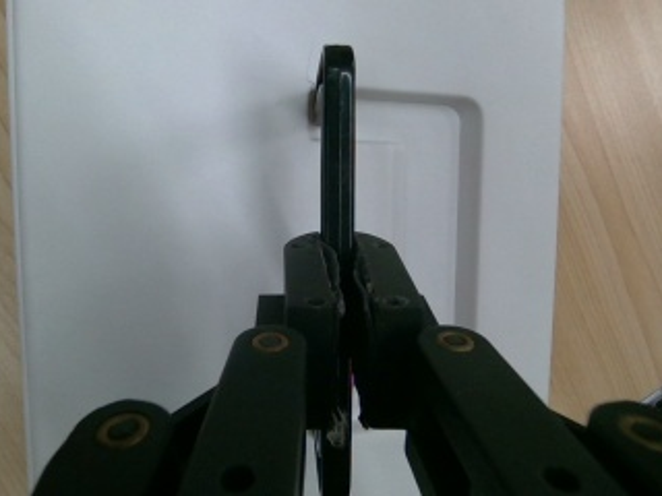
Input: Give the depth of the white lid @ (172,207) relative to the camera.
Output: 15.9 cm
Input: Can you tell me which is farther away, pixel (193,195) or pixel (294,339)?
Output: pixel (193,195)
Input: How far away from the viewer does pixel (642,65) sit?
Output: 21.0 cm
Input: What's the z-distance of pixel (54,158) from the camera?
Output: 14.8 cm
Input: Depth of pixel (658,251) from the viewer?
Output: 22.0 cm
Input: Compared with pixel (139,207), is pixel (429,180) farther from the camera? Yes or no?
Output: yes
